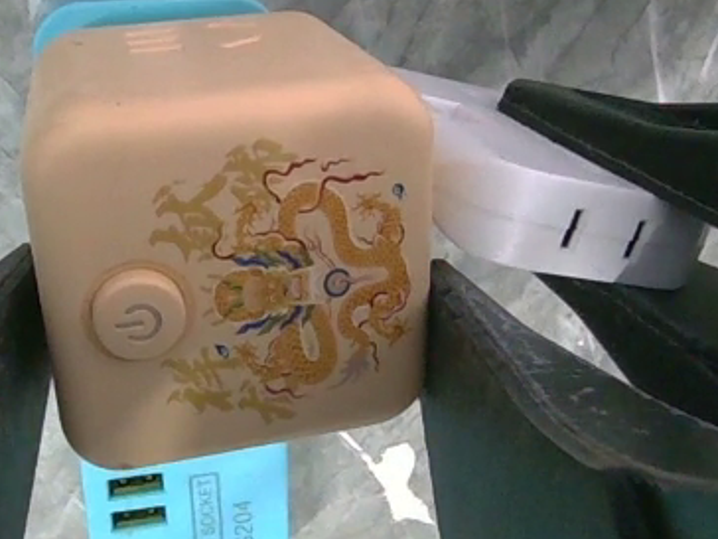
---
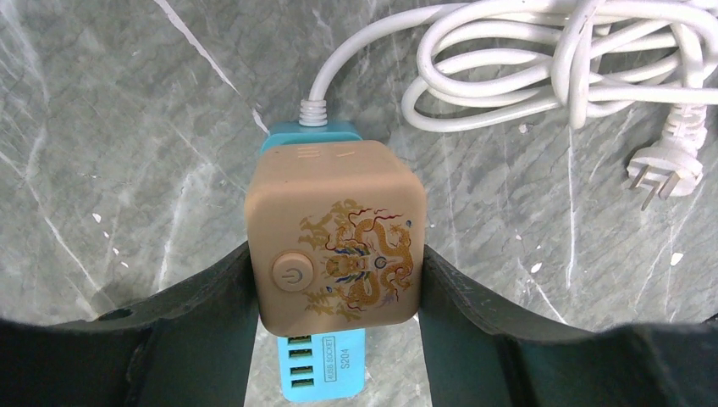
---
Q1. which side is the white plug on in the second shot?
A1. right

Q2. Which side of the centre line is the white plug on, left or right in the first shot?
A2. right

